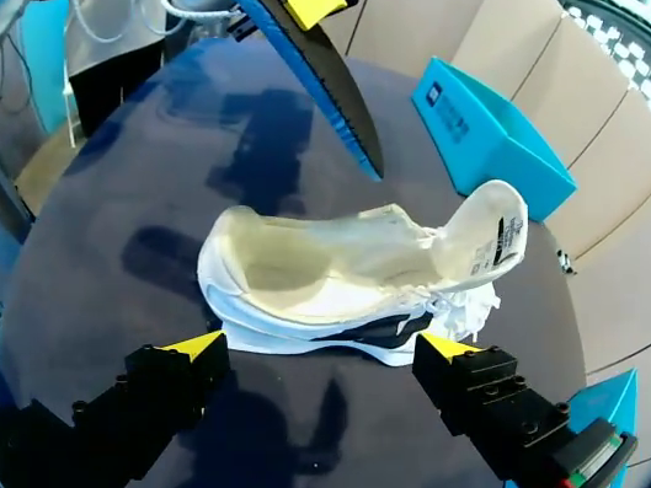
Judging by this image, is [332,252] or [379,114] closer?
[332,252]

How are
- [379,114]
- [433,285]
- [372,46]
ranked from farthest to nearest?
1. [372,46]
2. [379,114]
3. [433,285]

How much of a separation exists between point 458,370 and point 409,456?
0.648 ft

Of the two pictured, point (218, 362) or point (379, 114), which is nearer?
point (218, 362)

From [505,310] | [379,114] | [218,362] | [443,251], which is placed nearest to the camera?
[218,362]

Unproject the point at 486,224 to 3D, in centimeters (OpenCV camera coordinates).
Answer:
(10.5, -1.3, 14.6)

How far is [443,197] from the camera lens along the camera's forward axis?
1.263 ft

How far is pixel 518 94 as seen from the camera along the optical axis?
4.730ft

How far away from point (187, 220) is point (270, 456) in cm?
24.4

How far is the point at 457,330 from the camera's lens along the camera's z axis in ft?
0.671

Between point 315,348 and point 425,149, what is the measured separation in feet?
1.364

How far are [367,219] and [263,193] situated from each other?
0.164 m

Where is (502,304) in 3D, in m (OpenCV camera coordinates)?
(0.256, 0.087, 0.305)

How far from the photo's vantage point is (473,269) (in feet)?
0.515

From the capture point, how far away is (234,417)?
0.168 metres

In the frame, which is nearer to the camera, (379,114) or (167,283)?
(167,283)

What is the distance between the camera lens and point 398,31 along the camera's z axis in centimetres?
121.1

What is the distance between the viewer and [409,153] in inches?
16.81

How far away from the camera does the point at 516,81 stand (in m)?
1.345

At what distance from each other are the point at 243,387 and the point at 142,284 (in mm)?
135

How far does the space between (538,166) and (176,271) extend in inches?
21.70

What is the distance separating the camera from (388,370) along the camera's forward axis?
0.223 metres

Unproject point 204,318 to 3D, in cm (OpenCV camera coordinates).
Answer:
(-10.6, 6.7, 20.5)
